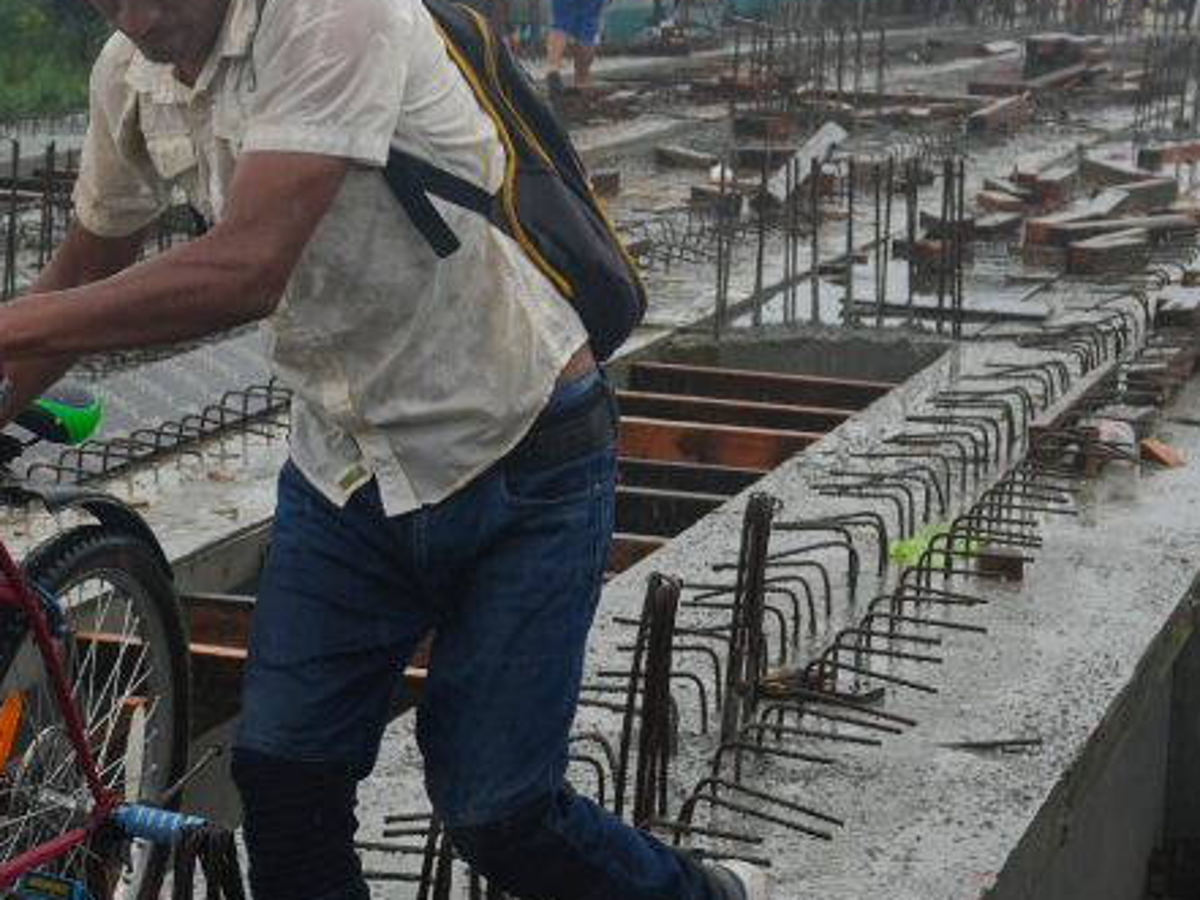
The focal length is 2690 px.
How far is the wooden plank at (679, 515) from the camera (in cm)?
839.1
